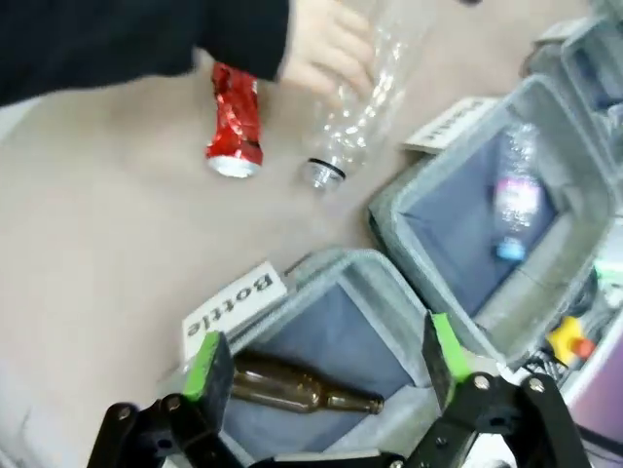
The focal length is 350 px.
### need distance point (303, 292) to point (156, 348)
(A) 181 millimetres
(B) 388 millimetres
A

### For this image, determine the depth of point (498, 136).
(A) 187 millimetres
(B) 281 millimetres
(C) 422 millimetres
C

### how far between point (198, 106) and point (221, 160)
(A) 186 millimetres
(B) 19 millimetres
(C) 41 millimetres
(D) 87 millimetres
D

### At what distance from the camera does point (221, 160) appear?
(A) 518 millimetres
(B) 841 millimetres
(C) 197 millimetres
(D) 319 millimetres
D

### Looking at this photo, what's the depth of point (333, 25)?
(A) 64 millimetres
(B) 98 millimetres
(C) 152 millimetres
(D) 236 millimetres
D

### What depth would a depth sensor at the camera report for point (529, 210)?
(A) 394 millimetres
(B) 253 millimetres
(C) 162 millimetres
A

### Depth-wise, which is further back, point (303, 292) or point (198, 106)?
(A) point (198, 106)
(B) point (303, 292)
A

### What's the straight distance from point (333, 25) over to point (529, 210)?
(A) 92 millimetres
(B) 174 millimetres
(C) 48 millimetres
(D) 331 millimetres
D

